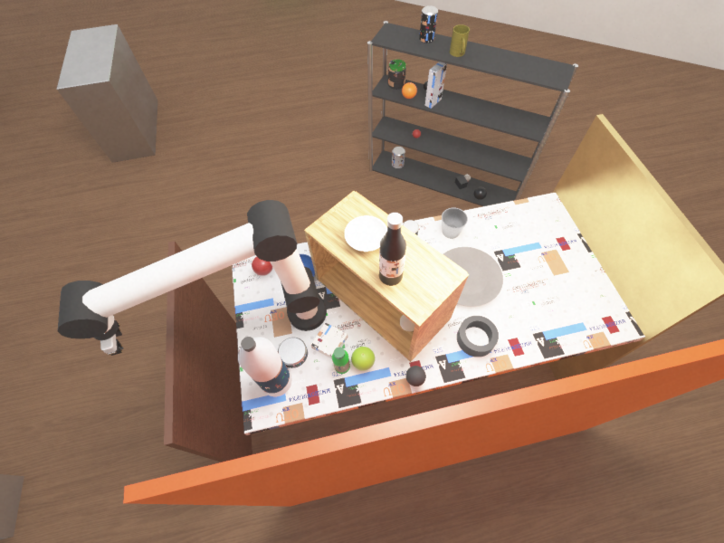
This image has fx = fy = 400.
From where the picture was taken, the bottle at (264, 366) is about 93.4 cm away.
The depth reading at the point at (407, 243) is 106.0 cm.
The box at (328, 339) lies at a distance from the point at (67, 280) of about 168.7 cm.
